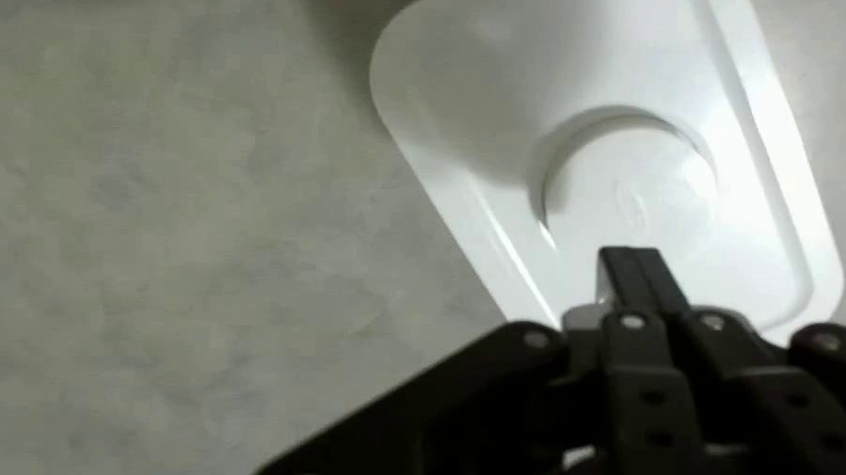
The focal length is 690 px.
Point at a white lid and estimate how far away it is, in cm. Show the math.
Location: (558, 57)
Endpoints: (436, 211), (780, 85)
Size in pixels = √((780 − 436)² + (211 − 85)²) = 366 px
Real size ≈ 11.0 cm
Depth = focal length × real size ÷ size in pixels = 690 × 11.0 ÷ 366 = 20.7 cm
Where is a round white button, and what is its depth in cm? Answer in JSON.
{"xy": [633, 189], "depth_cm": 21.1}
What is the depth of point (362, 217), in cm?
40.1
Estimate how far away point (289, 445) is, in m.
0.477
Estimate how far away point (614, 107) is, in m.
0.204
